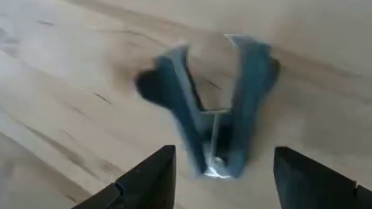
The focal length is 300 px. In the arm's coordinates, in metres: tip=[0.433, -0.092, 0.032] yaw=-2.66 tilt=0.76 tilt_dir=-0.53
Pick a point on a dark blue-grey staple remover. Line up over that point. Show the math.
Dark blue-grey staple remover: at (247, 99)
Spot straight below the gripper: (243, 168)
Gap right in the image ~ 0.005 m
Gap up in the image ~ 0.027 m
Image right, in the arm's axes = (cos(yaw), sin(yaw)) = (cos(-2.66), sin(-2.66)) = (-0.886, -0.463)
Image up, in the arm's axes = (-sin(yaw), cos(yaw)) = (0.463, -0.886)
Move = gap right * image right + gap up * image up = 0.005 * (-0.886, -0.463) + 0.027 * (0.463, -0.886) = (0.008, -0.026) m
New position = tip + move = (0.433, -0.092) + (0.008, -0.026) = (0.441, -0.118) m
Length of the move = sqrt(0.008**2 + (-0.026)**2) = 0.027 m
Already lined up (within 0.02 m)? 0.027 >= 0.02, so no
